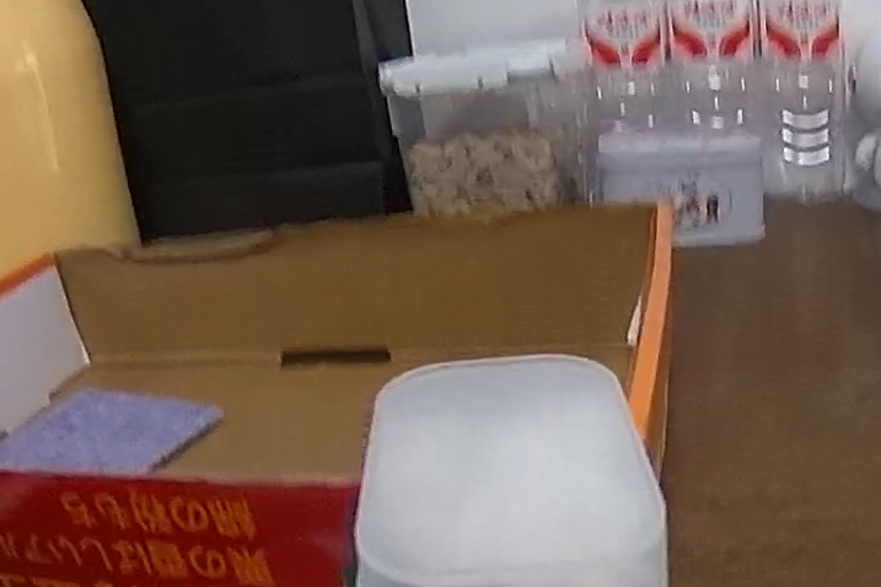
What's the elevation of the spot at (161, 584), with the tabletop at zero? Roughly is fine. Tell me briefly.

Its height is 0.04 metres.

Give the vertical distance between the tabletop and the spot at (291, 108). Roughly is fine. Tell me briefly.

It's 0.11 metres up.

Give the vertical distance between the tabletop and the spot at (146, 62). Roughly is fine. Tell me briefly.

Its height is 0.16 metres.

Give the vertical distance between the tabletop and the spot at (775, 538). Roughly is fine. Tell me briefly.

Its height is 0.00 metres.

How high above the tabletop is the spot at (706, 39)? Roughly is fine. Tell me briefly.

It's 0.12 metres up.

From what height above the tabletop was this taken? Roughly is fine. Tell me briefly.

The camera is at 0.17 metres.

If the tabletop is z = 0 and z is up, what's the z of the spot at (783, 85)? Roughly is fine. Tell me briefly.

Its height is 0.09 metres.

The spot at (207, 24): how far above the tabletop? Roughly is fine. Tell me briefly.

It's 0.17 metres up.

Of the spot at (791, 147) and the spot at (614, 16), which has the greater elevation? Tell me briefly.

The spot at (614, 16) is higher.

